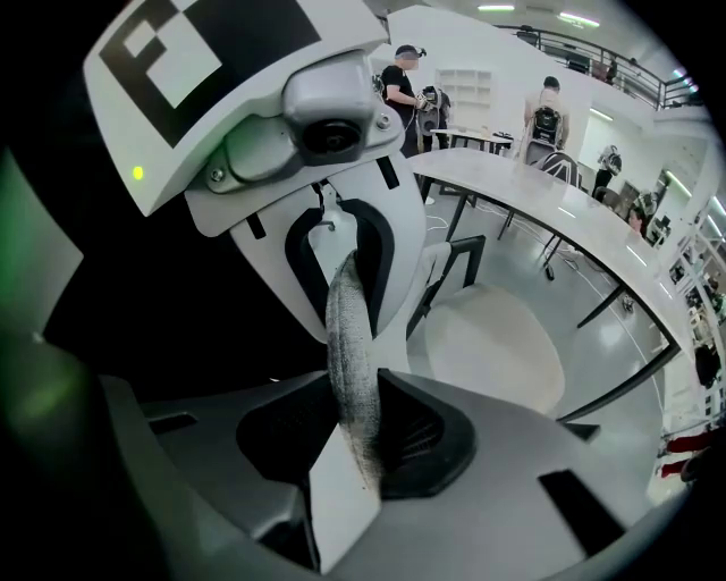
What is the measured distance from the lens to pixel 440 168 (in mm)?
442

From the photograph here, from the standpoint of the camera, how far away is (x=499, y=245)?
1270 millimetres

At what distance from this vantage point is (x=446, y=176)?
15.35 inches

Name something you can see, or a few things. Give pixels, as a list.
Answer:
- seat (495, 342)

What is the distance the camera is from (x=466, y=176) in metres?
0.39

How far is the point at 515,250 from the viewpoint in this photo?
3.999 feet
